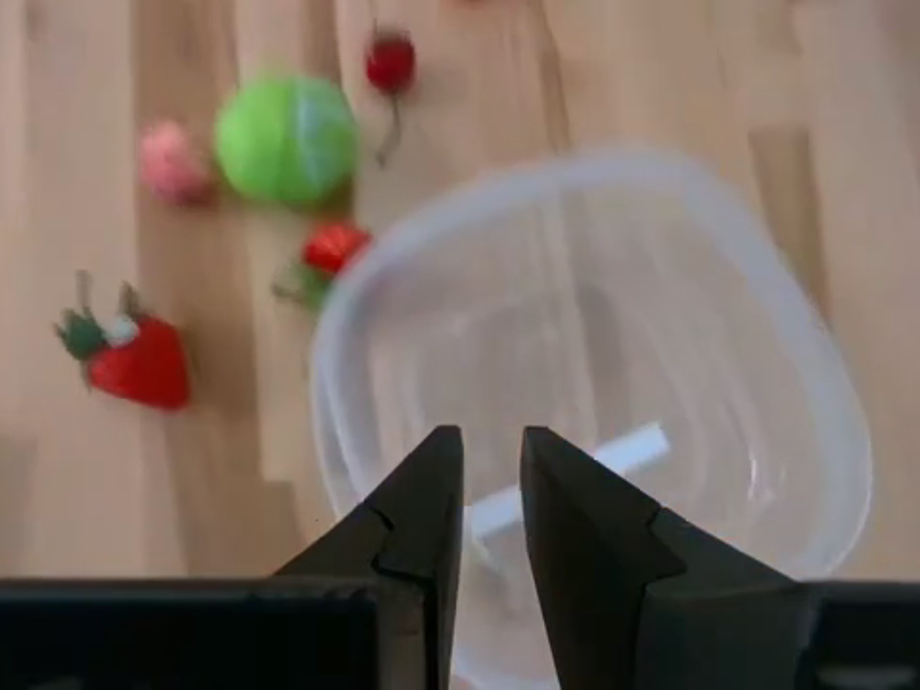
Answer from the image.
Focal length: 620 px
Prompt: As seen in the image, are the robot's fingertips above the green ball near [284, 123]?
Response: No.

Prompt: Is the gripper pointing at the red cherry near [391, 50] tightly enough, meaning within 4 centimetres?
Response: no

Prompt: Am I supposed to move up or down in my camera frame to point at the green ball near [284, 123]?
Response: In the picture, up.

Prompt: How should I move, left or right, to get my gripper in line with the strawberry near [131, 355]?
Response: That's left.

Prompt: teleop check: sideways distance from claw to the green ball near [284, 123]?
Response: Estimate: 6.9 centimetres left.

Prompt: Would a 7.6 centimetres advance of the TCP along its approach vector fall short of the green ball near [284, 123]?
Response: yes

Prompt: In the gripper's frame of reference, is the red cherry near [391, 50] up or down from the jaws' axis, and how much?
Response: Shift 8.5 centimetres up.

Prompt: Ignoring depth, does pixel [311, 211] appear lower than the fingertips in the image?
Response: No.

